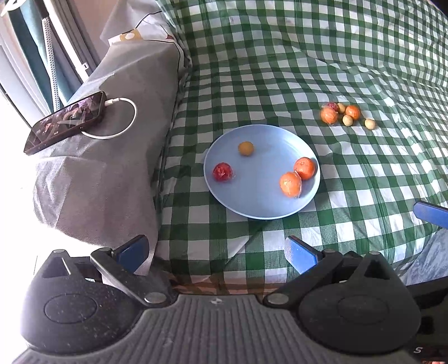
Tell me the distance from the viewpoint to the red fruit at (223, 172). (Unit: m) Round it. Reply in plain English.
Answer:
Along the camera's viewing axis, the red fruit at (223, 172) is 0.33 m out.
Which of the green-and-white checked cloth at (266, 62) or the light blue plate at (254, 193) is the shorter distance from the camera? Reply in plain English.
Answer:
In the depth comparison of the green-and-white checked cloth at (266, 62) and the light blue plate at (254, 193), the closer one is the light blue plate.
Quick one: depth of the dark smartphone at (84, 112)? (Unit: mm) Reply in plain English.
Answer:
From the lens, the dark smartphone at (84, 112) is about 243 mm away.
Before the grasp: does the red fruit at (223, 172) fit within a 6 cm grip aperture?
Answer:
yes
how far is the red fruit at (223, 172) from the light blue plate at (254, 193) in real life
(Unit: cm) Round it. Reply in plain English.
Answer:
The estimated distance from the red fruit at (223, 172) to the light blue plate at (254, 193) is 6 cm.
